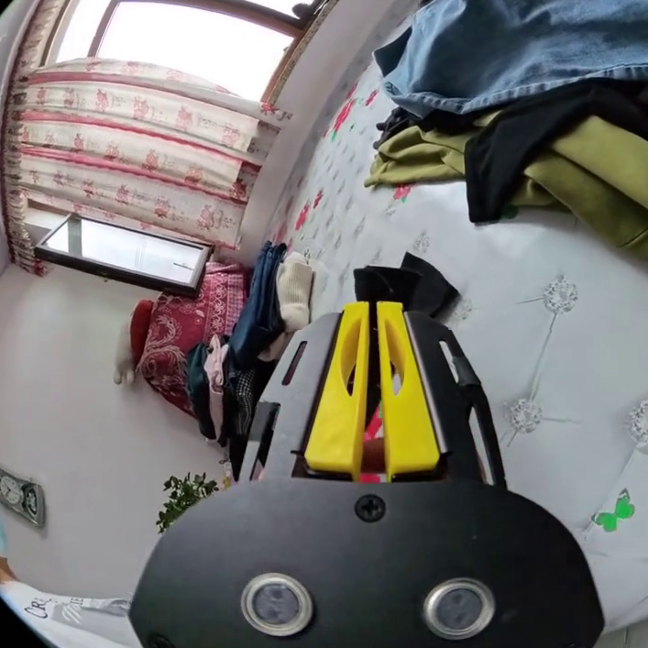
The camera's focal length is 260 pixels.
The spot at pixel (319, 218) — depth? approximately 89 cm
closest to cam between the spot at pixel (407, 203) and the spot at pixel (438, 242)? the spot at pixel (438, 242)
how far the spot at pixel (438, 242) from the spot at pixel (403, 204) approximately 14 cm
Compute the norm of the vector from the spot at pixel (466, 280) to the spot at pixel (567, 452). approximately 22 cm
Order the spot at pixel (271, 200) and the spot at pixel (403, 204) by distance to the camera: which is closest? the spot at pixel (403, 204)
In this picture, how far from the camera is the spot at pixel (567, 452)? approximately 14 cm
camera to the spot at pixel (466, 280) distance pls approximately 28 cm
